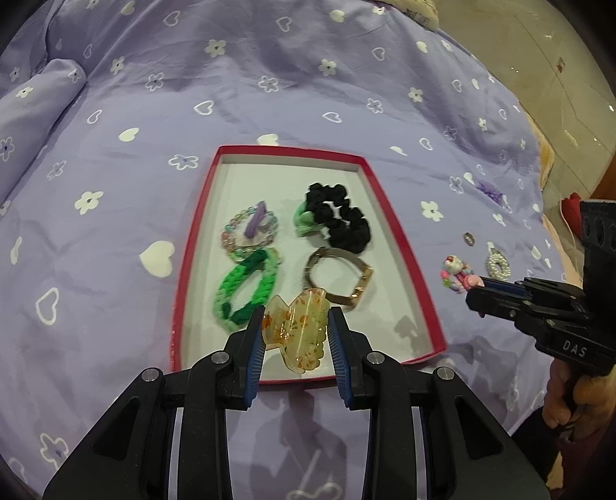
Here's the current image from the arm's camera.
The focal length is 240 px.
<question>Looking at this photo, what's the depth of the black scrunchie @ [339, 221]?</question>
<answer>Approximately 23.3 cm.</answer>
<question>Depth to the purple bedspread @ [270, 77], please.</question>
<answer>Approximately 38.3 cm.</answer>
<question>Tell which is farther away: the spot at [369, 305] or the spot at [192, 185].</question>
<answer>The spot at [192, 185].</answer>
<question>Let me know the depth of the red-rimmed tray @ [193, 246].</question>
<answer>Approximately 19.9 cm.</answer>
<question>Give the 3D distance separating the red-rimmed tray @ [193, 246] and the black scrunchie @ [339, 221].</question>
<answer>Approximately 14.1 cm.</answer>
<question>From the camera, how far is the spot at [220, 327]?</question>
<answer>Approximately 17.7 cm.</answer>
